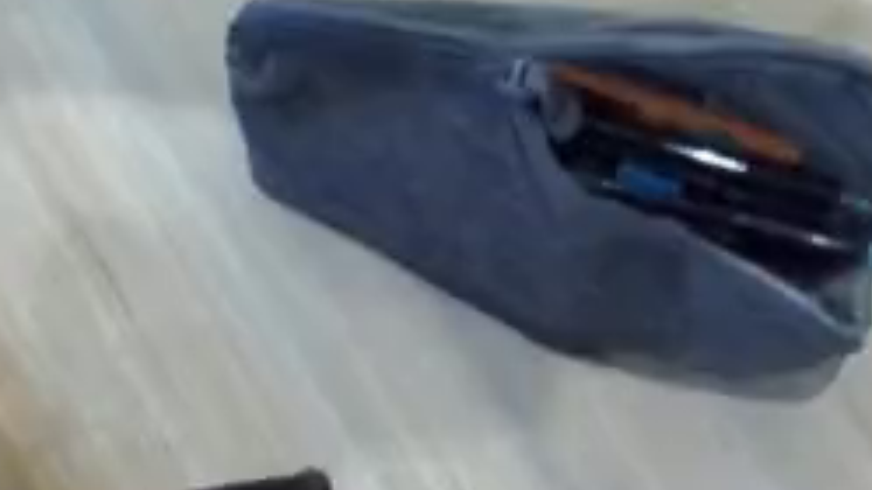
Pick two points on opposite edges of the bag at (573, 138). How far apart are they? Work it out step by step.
True size ~ 11.4 cm
Endpoints: (533, 340), (599, 10)
Apparent size = sqrt((599 - 533)**2 + (340 - 10)**2) = 337 px
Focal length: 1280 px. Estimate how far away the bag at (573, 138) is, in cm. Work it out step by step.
Depth = focal length * true size / apparent size = 1280 * 11.4 / 337 = 43.3 cm
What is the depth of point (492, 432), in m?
0.45
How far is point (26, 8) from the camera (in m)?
0.45
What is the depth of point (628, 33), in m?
0.38
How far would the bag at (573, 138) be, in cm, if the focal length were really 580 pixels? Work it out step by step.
Depth = focal length * true size / apparent size = 580 * 11.4 / 337 = 19.6 cm
